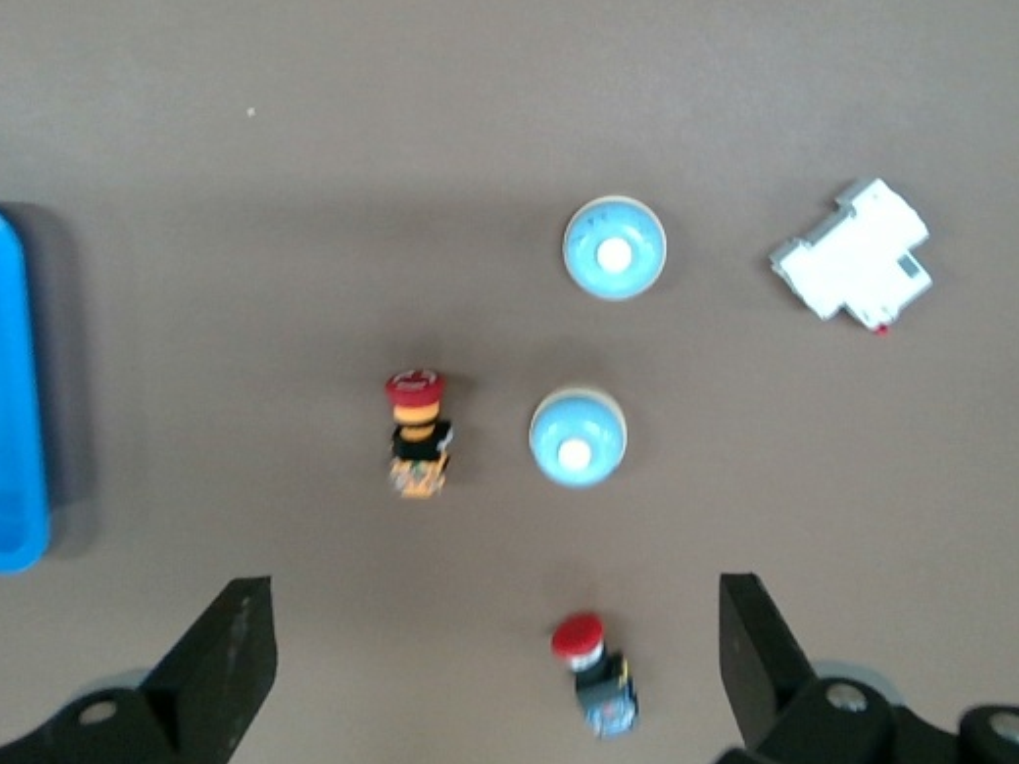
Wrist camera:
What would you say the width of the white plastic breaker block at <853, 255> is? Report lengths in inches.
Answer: Approx. 3.2 inches
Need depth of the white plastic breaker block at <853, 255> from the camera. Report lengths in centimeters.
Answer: Approx. 43.5 centimeters
